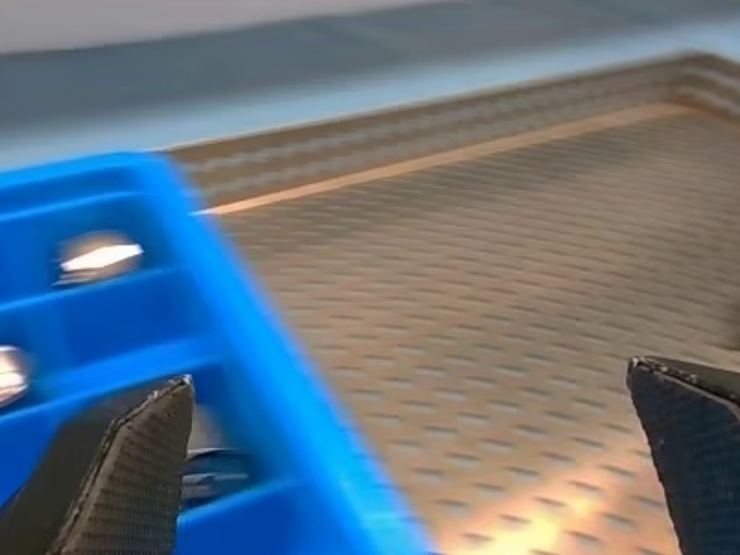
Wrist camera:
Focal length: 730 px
(1) Camera-to-tray wall at (301, 450) range? (in centimeters) Reply in plain English.
Solution: I'd estimate 18.3 cm.
(2) For this image, determine the depth of point (406, 395). (in centimeters) Reply in plain English.
Solution: About 29.9 cm from the camera.
(3) How far does point (412, 404) lie from the point of view of this shot? (in centimeters) Reply in plain English.
Solution: The camera is 29.5 cm from point (412, 404).
(4) Roughly how far is the tray wall at (301, 450) from point (133, 301) in the actual scene? (in centimeters) Reply in plain English.
Solution: It comes to 11.4 cm.
(5) nearer the camera? point (133, 301) or point (643, 168)
Reply in plain English.
Solution: That would be point (133, 301).
(6) Say whether point (513, 441) is located less than 60 cm from the camera that shot this. Return a boolean.
Solution: True
